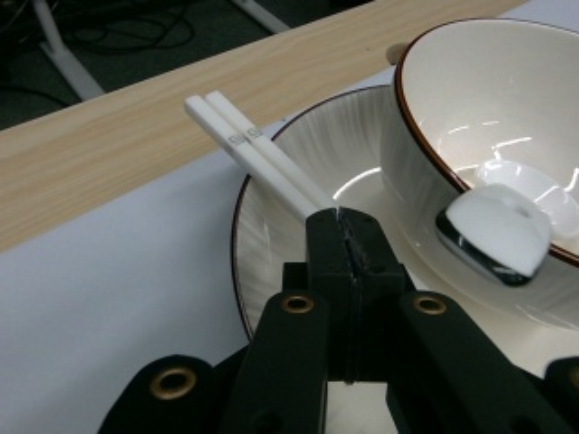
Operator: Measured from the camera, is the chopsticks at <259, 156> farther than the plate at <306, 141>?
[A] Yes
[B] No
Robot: [B] No
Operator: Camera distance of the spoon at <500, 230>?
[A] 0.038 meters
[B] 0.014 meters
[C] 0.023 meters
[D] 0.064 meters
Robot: [D] 0.064 meters
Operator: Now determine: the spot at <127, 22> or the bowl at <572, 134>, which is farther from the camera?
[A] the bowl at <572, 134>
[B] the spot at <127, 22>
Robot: [B] the spot at <127, 22>
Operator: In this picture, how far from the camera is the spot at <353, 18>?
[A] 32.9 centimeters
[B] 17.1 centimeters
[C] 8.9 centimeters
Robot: [A] 32.9 centimeters
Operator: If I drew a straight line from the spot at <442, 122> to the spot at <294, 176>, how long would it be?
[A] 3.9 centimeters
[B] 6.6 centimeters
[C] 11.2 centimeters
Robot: [B] 6.6 centimeters
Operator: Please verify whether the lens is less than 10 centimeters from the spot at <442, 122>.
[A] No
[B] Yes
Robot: [A] No
